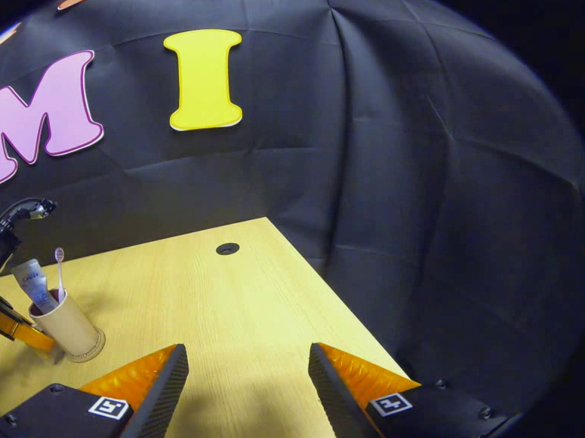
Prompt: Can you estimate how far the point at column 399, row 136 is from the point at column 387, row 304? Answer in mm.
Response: I'd say 508 millimetres.

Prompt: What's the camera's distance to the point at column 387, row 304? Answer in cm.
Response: The point at column 387, row 304 sits about 62.8 centimetres away.

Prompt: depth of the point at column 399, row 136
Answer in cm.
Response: Depth: 51.4 centimetres.

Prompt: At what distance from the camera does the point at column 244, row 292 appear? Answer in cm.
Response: That's 38.7 centimetres.

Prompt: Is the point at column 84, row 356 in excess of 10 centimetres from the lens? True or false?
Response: true

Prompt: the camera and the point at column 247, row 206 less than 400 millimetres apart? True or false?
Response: false

